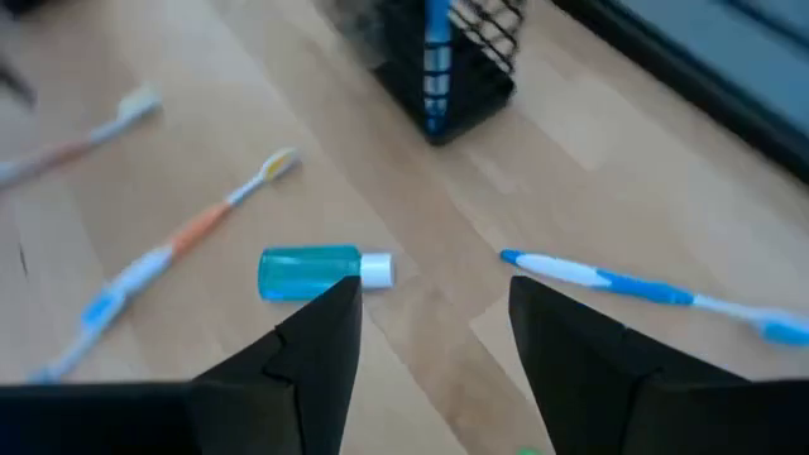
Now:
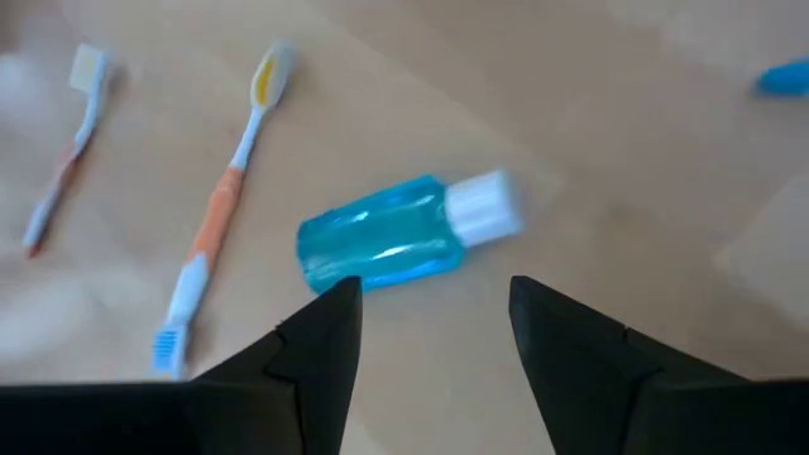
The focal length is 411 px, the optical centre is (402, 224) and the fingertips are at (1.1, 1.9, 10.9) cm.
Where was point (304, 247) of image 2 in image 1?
[267, 264]
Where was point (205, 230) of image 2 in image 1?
[184, 232]
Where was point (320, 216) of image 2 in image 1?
[282, 248]
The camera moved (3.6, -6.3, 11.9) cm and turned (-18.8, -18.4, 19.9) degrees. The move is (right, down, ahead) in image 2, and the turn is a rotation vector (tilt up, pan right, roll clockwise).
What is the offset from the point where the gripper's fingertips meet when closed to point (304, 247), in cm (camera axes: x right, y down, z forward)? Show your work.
Match in image 1: (267, 264)
Lens distortion: small
Corrected for the turn = (267, 264) rotated by (18.8, 18.4, -19.9) degrees = (399, 150)
Parallax in y = 150 - 247 = -97 px
Pixels from centre = 150 - 224 = -74 px
Depth = (focal length * move down - pixels from centre * move ahead) / parallax = (411 * (-6.3) - (-74) * 11.9) / (-97) = (-2589.3 - (-880.6)) / (-97) = -1708.7 / (-97) = 17.6 cm
Right of the camera = (x - centre x) * depth / focal length = (304 - 402) * 17.6 / 411 = -4.2 cm
Down from the camera = (y - centre y) * depth / focal length = (247 - 224) * 17.6 / 411 = 1.0 cm
From the fingertips = (right, down, depth) - fingertips = (-4.2, 1.0, 17.6) - (1.1, 1.9, 10.9) = (-5.3, -0.9, 6.7) cm
Between the fingers? no
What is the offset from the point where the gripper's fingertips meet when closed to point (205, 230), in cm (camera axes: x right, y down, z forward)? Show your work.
Match in image 1: (184, 232)
Lens distortion: small
Corrected for the turn = (184, 232) rotated by (18.8, 18.4, -19.9) degrees = (320, 149)
Parallax in x = 320 - 205 = 115 px
Pixels from centre = 320 - 402 = -82 px
Depth = (focal length * move right - pixels from centre * move ahead) / parallax = (411 * 3.6 - (-82) * 11.9) / 115 = (1479.6 - (-975.8)) / 115 = 2455.4 / 115 = 21.4 cm
Right of the camera = (x - centre x) * depth / focal length = (205 - 402) * 21.4 / 411 = -10.3 cm
Down from the camera = (y - centre y) * depth / focal length = (230 - 224) * 21.4 / 411 = 0.3 cm
From the fingertips = (right, down, depth) - fingertips = (-10.3, 0.3, 21.4) - (1.1, 1.9, 10.9) = (-11.4, -1.6, 10.5) cm
Between the fingers? no
